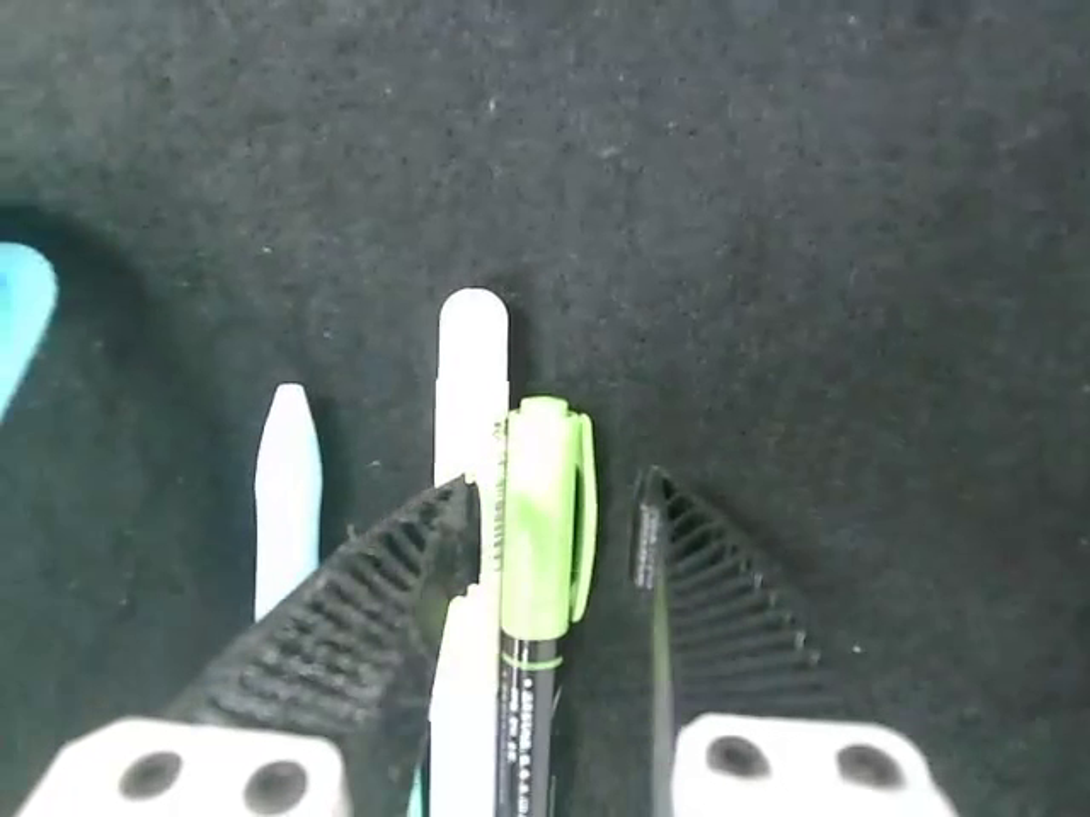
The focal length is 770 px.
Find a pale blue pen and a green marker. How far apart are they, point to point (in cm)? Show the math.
Pale blue pen: at (285, 496), depth ≈ 13.9 cm
Green marker: at (542, 513), depth ≈ 13.3 cm
Difference in the image plane ≈ 4.6 cm
Depth difference = 13.9 - 13.3 = 0.6 cm
Total distance = √(difference in the image plane² + depth difference²) = √(4.6² + 0.6²) = 4.6 cm
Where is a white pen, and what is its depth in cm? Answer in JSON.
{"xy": [470, 366], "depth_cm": 13.3}
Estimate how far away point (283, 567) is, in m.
0.141
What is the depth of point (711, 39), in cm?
12.6
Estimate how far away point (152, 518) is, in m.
0.149
